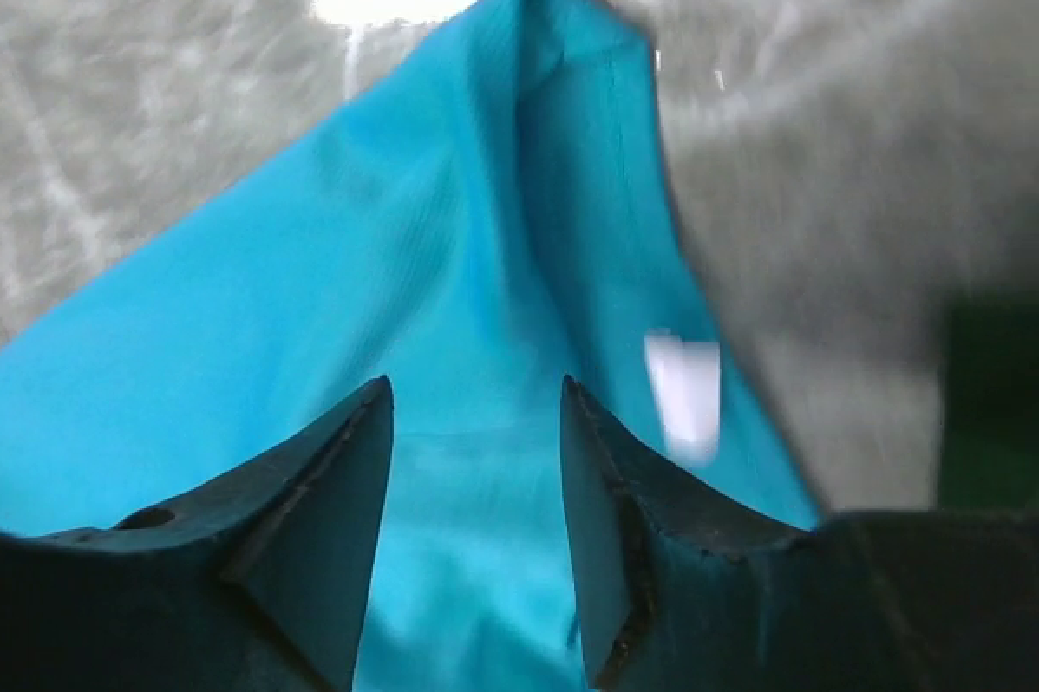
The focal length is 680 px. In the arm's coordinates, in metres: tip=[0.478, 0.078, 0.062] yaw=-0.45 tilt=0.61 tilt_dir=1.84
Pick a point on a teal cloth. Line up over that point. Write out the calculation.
Teal cloth: pixel (462, 240)
Where the gripper would land: (529, 336)
Error right in the image ≈ -0.020 m
Error up in the image ≈ 0.023 m
Image right, in the arm's axes = (cos(yaw), sin(yaw)) = (cos(-0.45), sin(-0.45)) = (0.900, -0.435)
Image up, in the arm's axes = (-sin(yaw), cos(yaw)) = (0.435, 0.900)
Move = error right · image right + error up · image up = -0.020 · (0.900, -0.435) + 0.023 · (0.435, 0.900) = (-0.008, 0.029) m
Target = tip + move = (0.478, 0.078) + (-0.008, 0.029) = (0.470, 0.107) m
Length of the move = √((-0.008)² + 0.029²) = 0.030 m
Already lined up (within 0.02 m)? 0.030 ≥ 0.02, so no
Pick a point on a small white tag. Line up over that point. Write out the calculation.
Small white tag: pixel (682, 366)
Where the gripper would land: (529, 336)
Error right in the image ≈ 0.038 m
Error up in the image ≈ -0.001 m
Image right, in the arm's axes = (cos(yaw), sin(yaw)) = (cos(-0.45), sin(-0.45)) = (0.900, -0.435)
Image up, in the arm's axes = (-sin(yaw), cos(yaw)) = (0.435, 0.900)
Move = error right · image right + error up · image up = 0.038 · (0.900, -0.435) + (-0.001) · (0.435, 0.900) = (0.034, -0.017) m
Target = tip + move = (0.478, 0.078) + (0.034, -0.017) = (0.512, 0.061) m
Length of the move = √(0.034² + (-0.017)²) = 0.038 m
Already lined up (within 0.02 m)? 0.038 ≥ 0.02, so no
